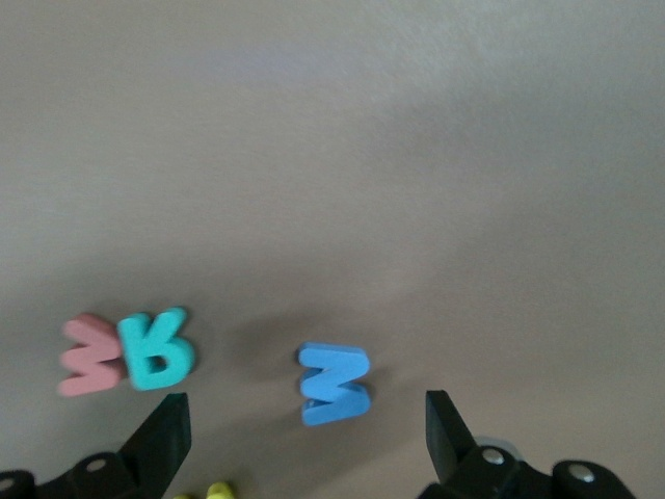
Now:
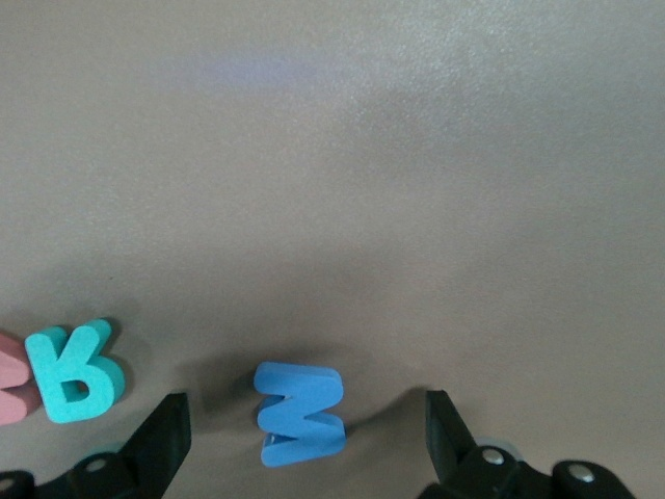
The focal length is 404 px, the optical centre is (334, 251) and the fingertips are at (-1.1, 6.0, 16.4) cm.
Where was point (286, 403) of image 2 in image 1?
[323, 375]
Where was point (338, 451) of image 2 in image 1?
[364, 412]
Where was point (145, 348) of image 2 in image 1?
[211, 331]
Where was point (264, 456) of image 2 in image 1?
[304, 417]
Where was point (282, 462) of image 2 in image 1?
[319, 421]
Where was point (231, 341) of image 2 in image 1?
[278, 325]
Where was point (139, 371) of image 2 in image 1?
[206, 349]
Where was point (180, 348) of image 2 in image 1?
[237, 331]
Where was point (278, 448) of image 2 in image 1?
[316, 410]
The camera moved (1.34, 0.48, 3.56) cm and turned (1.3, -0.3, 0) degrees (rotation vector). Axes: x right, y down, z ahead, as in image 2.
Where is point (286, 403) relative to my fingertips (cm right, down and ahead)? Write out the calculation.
Same point in image 1: (323, 375)
Lens distortion: small
Without the rotation = (323, 375) rotated by (-1.3, 0.3, 0) degrees = (325, 385)
Parallax in x = 325 - 286 = 39 px
Pixels from centre = 325 - 334 = -9 px
Depth = (focal length * move right - pixels from centre * move ahead) / parallax = (404 * 1.34 - (-9) * 3.56) / 39 = (541.36 - (-32.04)) / 39 = 573.4 / 39 = 14.7 cm
Right of the camera = (x - centre x) * depth / focal length = (286 - 334) * 14.7 / 404 = -1.7 cm
Down from the camera = (y - centre y) * depth / focal length = (403 - 251) * 14.7 / 404 = 5.5 cm
Offset = (right, down, depth) - fingertips = (-1.7, 5.5, 14.7) - (-1.1, 6.0, 16.4) = (-0.6, -0.5, -1.7) cm
Would closing now pinch that exact spot? yes
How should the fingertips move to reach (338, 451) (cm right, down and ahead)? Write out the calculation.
Same point in image 1: (364, 412)
Lens distortion: small
Without the rotation = (364, 412) rotated by (-1.3, 0.3, 0) degrees = (366, 423)
Parallax in x = 366 - 338 = 28 px
Pixels from centre = 366 - 334 = 32 px
Depth = (focal length * move right - pixels from centre * move ahead) / parallax = (404 * 1.34 - 32 * 3.56) / 28 = (541.36 - 113.92) / 28 = 427.44 / 28 = 15.3 cm
Right of the camera = (x - centre x) * depth / focal length = (338 - 334) * 15.3 / 404 = 0.2 cm
Down from the camera = (y - centre y) * depth / focal length = (451 - 251) * 15.3 / 404 = 7.6 cm
Offset = (right, down, depth) - fingertips = (0.2, 7.6, 15.3) - (-1.1, 6.0, 16.4) = (1.3, 1.6, -1.1) cm
Would closing now pinch that exact spot? maybe
